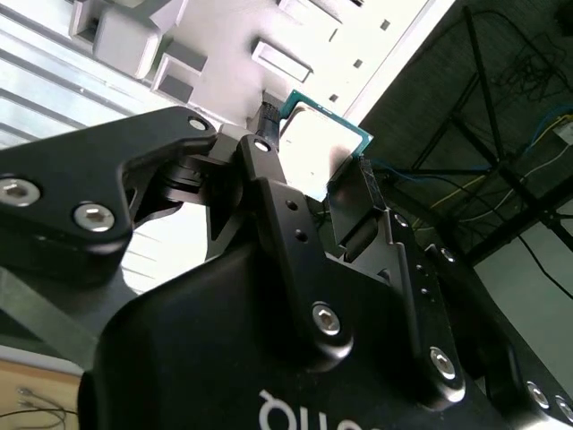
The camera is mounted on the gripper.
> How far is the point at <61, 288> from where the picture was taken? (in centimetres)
~6.3 cm
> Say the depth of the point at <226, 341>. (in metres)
~0.062 m
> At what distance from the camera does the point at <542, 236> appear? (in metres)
~1.168 m
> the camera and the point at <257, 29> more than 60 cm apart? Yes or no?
No
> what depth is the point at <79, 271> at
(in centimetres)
~6.3 cm
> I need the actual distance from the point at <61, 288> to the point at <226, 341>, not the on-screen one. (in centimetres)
~3.1 cm
